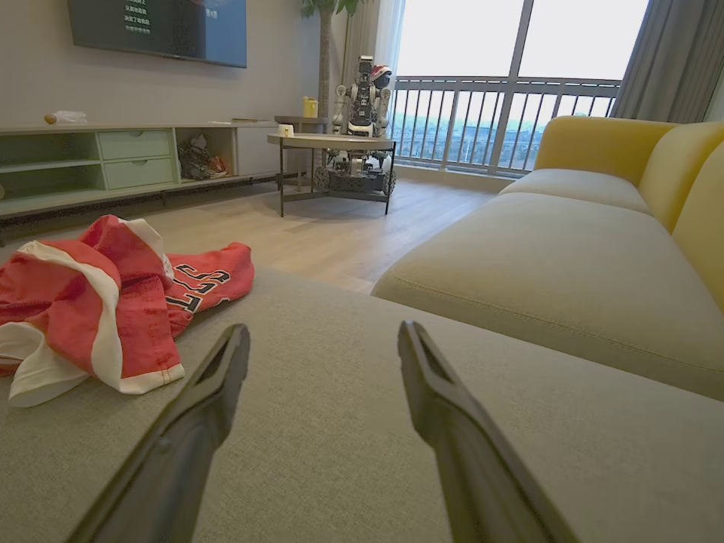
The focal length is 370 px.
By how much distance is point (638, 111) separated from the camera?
3.11m

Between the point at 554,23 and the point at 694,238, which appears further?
the point at 554,23

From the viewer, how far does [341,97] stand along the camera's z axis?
299.9 cm

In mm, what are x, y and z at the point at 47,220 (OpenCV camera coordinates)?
(-1771, -297, 1912)

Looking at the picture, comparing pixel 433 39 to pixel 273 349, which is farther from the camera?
pixel 433 39

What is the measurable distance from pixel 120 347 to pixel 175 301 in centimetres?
10.4

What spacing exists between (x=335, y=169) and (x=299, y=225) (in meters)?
1.17

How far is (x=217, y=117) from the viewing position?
9.230 feet

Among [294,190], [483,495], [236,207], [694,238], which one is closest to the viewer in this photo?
[483,495]

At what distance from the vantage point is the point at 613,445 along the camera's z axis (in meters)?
0.28

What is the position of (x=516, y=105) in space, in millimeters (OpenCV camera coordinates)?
(1405, -1517, 3716)

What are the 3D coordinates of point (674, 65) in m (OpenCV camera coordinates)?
(2.212, -1.457, 2.910)

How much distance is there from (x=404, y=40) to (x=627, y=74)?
204.6 cm

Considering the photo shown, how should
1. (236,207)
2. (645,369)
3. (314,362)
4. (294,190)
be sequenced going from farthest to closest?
1. (294,190)
2. (236,207)
3. (645,369)
4. (314,362)

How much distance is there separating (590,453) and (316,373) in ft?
0.70

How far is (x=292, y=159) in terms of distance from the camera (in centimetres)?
329.5

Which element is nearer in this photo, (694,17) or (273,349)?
(273,349)

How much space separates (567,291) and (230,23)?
297.7 cm

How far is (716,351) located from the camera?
54.0cm

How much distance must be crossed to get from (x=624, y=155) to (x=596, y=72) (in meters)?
1.36

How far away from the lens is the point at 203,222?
211.6 cm

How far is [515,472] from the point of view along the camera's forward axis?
0.06 metres

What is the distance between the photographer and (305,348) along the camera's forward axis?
1.185 feet
